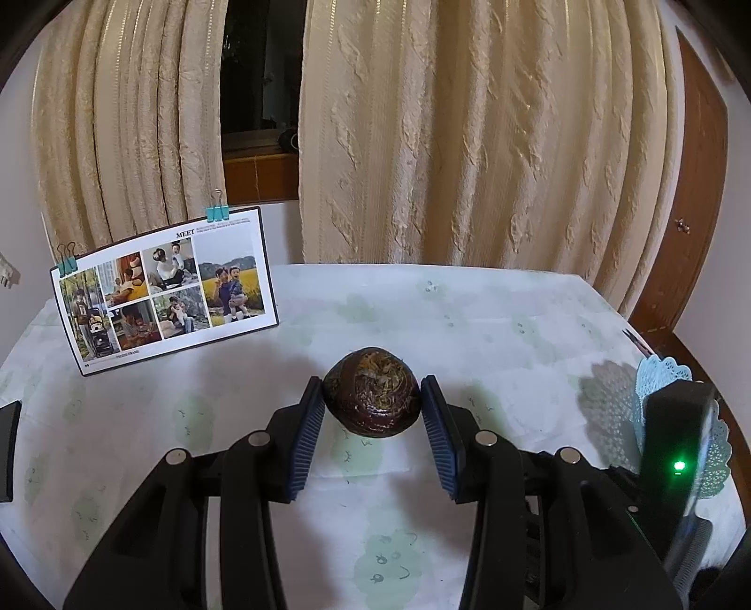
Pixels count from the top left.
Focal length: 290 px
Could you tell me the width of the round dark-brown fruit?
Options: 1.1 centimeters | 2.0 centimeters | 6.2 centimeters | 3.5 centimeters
3.5 centimeters
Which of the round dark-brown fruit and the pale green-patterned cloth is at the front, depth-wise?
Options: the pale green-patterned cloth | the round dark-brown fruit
the round dark-brown fruit
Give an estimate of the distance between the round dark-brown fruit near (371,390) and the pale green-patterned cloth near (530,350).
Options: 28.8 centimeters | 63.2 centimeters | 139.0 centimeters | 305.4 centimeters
28.8 centimeters
